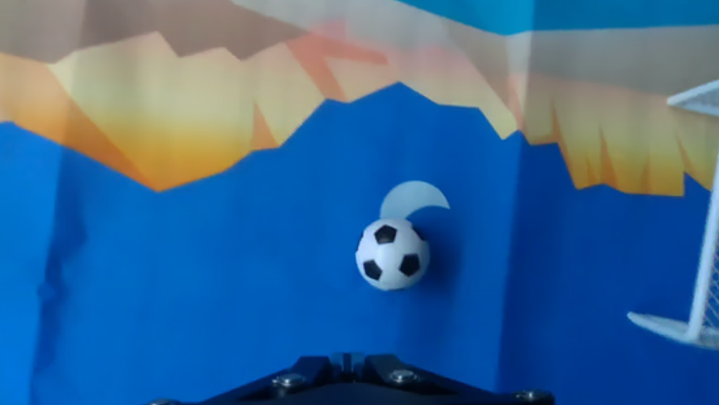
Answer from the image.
Depth of the spot at pixel (x=186, y=179) from the viewer? In cm, please. Round it. Estimated at 30 centimetres.
depth of the spot at pixel (x=602, y=117)
In cm, please. Round it. Somewhere near 30 centimetres.
How far apart are the spot at pixel (x=602, y=117) and the spot at pixel (x=77, y=131) in real space, point to point? In cm, please. Round it. My estimate is 27 centimetres.
The spot at pixel (x=277, y=361) from the spot at pixel (x=596, y=243), distance? In cm, please. Round it. Around 17 centimetres, point to point.
